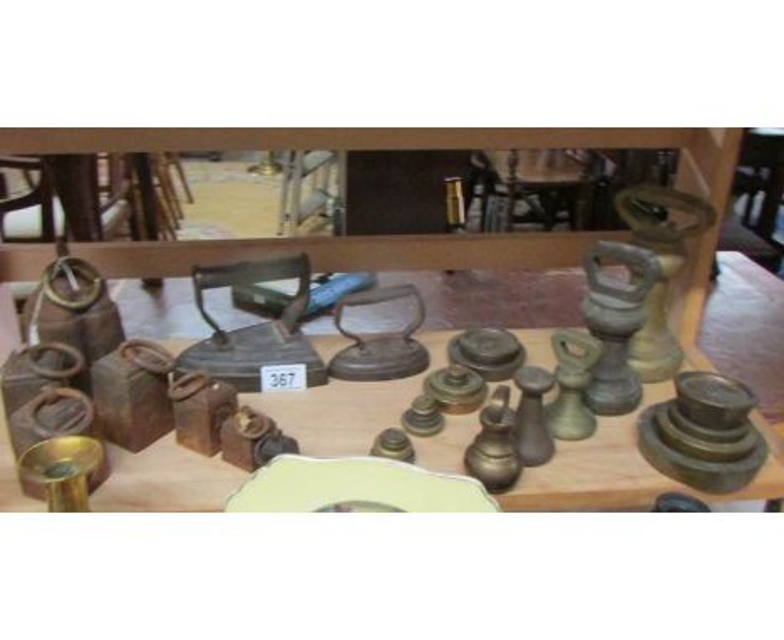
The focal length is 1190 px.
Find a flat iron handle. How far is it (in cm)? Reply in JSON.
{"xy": [252, 277], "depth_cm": 121.4}
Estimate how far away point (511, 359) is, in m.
1.23
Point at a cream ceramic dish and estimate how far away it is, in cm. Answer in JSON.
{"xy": [357, 486], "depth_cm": 96.5}
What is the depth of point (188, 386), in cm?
110.9
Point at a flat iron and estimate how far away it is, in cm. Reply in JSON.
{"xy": [253, 339], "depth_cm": 122.3}
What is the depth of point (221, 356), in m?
1.20
